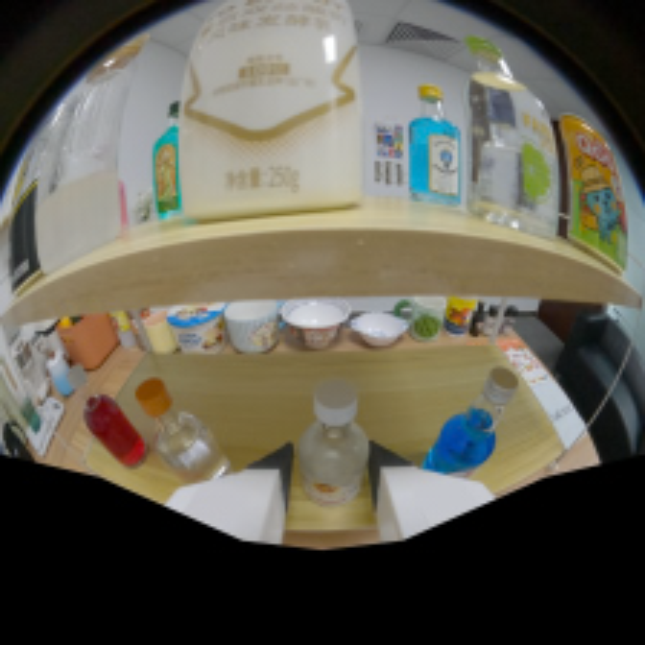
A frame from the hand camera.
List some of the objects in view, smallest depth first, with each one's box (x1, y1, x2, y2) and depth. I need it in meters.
clear bottle with orange cap: [135, 377, 230, 484], 0.110 m
blue liquid bottle: [420, 369, 518, 478], 0.113 m
blue liquid bottle: [409, 84, 461, 207], 0.113 m
blue liquid bottle: [153, 101, 181, 219], 0.116 m
instant noodle cup: [167, 302, 225, 354], 0.478 m
blue and white cup: [225, 299, 279, 354], 0.491 m
colorful snack canister: [443, 297, 478, 337], 0.533 m
white bowl: [279, 299, 351, 348], 0.535 m
white bowl: [351, 314, 409, 346], 0.575 m

